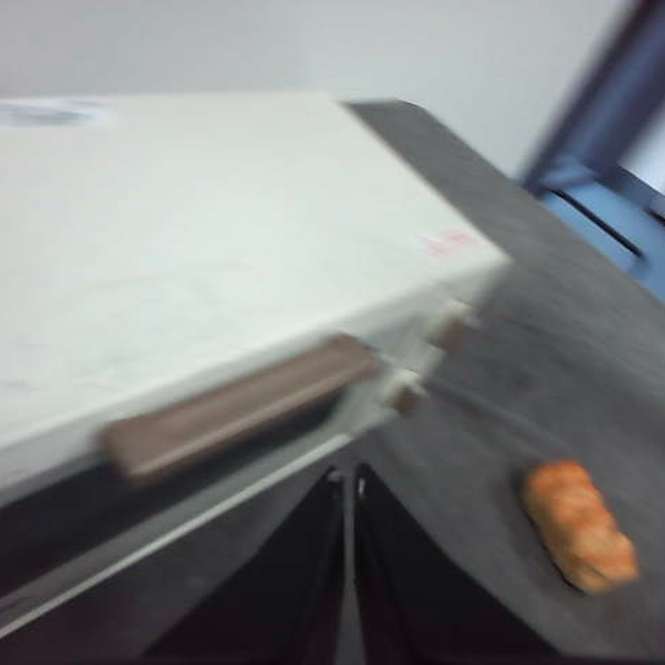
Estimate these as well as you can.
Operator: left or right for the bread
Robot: right
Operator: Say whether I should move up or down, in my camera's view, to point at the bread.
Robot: down
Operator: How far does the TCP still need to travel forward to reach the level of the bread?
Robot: 31.1 centimeters
